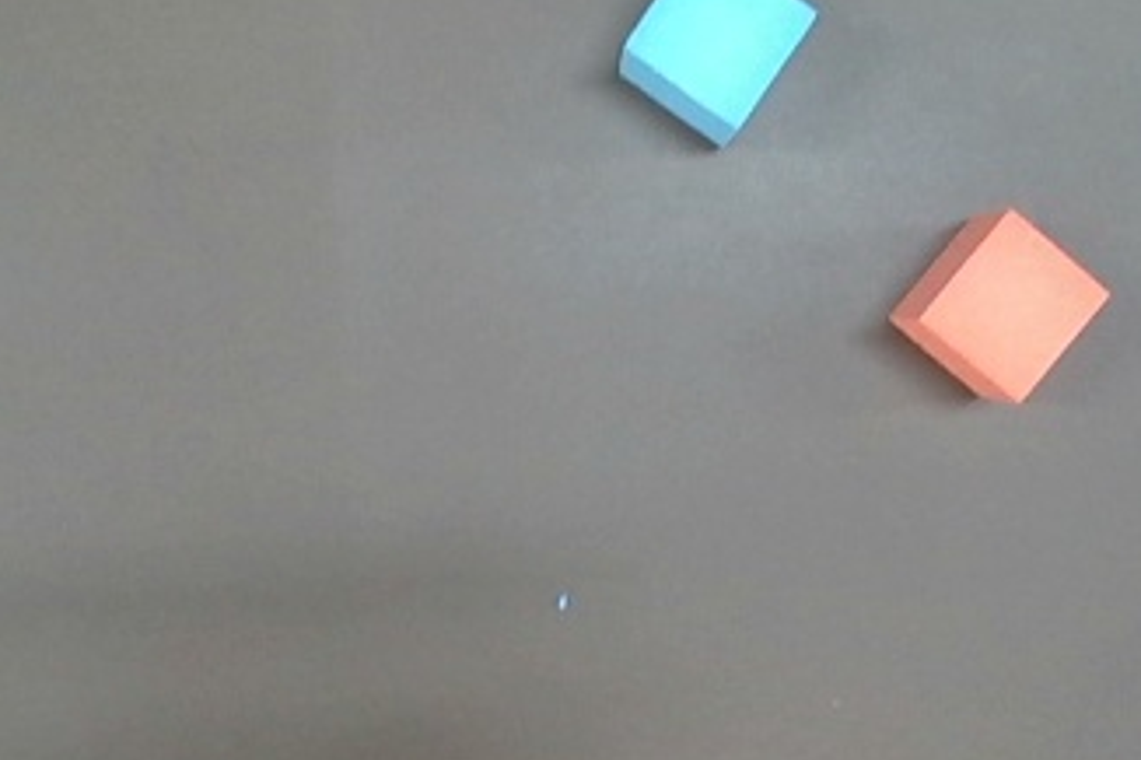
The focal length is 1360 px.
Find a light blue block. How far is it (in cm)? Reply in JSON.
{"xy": [722, 26], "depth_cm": 57.1}
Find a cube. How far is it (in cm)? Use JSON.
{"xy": [1002, 302], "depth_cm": 58.9}
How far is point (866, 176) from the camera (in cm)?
63.8
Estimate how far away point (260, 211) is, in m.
0.642
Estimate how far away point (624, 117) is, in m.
0.634
